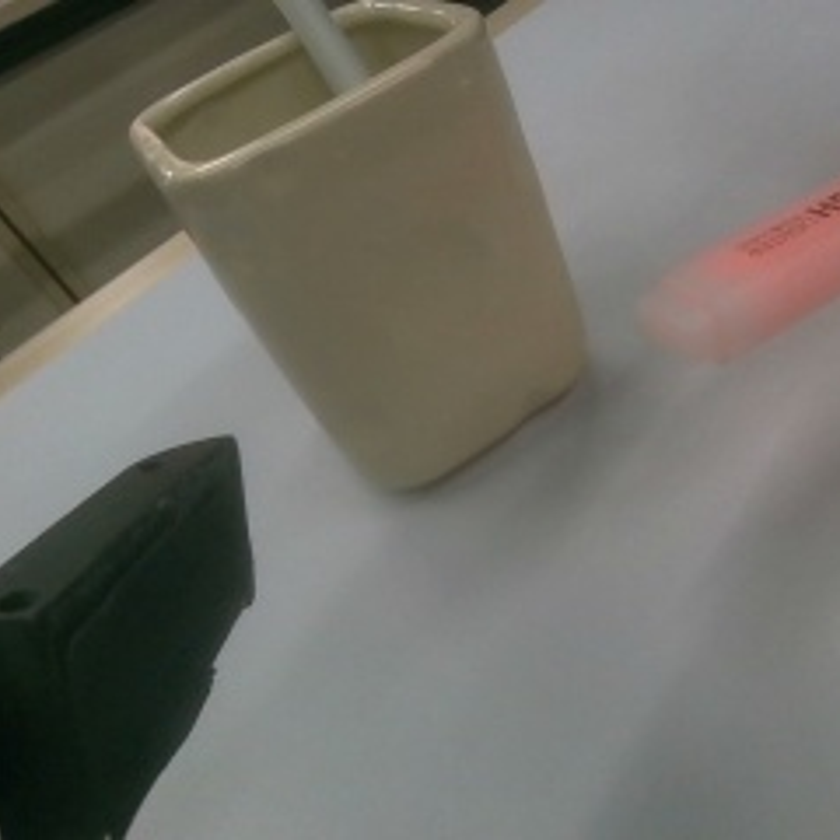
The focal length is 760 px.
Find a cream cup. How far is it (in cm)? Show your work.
Position in the image: (379, 246)
Edge pixels: (249, 323), (525, 144)
Size in the image = √((525 − 249)² + (323 − 144)²) = 329 px
Real size ≈ 7.8 cm
Distance from the camera = focal length × real size ÷ size in the image = 760 × 7.8 ÷ 329 = 18.0 cm
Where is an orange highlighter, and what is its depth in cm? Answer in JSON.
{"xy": [831, 218], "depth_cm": 14.9}
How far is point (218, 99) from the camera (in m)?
0.207
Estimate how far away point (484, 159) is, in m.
0.174
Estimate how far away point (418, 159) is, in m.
0.164
